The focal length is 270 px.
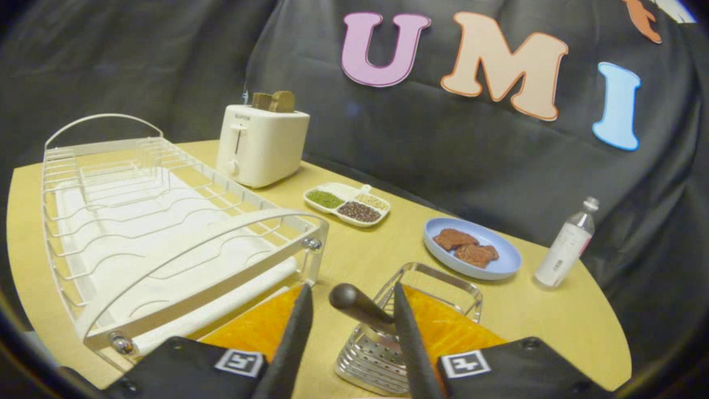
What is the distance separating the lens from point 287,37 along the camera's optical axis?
2.741 ft

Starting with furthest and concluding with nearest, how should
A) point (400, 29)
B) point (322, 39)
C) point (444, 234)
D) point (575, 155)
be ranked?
point (322, 39), point (400, 29), point (575, 155), point (444, 234)

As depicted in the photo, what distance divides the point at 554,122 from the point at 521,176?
0.207 metres

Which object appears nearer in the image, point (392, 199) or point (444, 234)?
point (444, 234)

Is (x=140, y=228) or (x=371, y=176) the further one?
(x=371, y=176)

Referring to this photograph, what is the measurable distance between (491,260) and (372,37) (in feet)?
2.645

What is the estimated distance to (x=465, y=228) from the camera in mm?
529

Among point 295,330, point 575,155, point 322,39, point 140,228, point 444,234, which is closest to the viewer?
point 295,330

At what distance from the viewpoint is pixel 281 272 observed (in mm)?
278

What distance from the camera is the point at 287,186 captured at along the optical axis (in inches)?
23.52

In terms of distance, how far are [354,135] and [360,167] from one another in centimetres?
11.9

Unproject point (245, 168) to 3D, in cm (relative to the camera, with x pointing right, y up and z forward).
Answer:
(-21.4, 6.6, 48.9)

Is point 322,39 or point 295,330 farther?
point 322,39

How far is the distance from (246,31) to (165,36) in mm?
358

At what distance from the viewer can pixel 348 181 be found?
71.3 cm

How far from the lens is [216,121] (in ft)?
2.980

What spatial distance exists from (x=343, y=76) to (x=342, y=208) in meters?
0.561

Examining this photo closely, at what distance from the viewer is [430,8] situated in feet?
1.969

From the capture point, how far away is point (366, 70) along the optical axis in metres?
0.752

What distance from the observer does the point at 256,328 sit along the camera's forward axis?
0.092 meters

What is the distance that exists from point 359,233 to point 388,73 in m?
0.582

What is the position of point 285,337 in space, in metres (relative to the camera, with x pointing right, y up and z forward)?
(-0.027, -0.061, 0.087)

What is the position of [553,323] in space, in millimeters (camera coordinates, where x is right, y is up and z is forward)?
(295, -220, 271)
